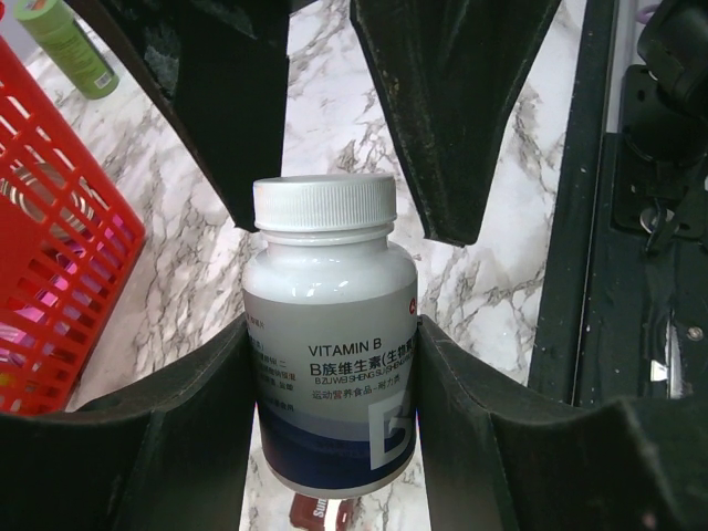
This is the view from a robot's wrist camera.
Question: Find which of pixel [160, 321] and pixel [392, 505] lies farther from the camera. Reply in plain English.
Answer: Farther: pixel [160, 321]

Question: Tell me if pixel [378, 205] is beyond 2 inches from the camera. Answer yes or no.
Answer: Yes.

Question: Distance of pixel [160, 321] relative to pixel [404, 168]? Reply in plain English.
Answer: Around 14.4 inches, point to point.

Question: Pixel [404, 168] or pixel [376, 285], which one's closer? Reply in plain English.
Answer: Pixel [404, 168], it seems.

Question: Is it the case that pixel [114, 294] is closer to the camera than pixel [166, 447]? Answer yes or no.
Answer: No.

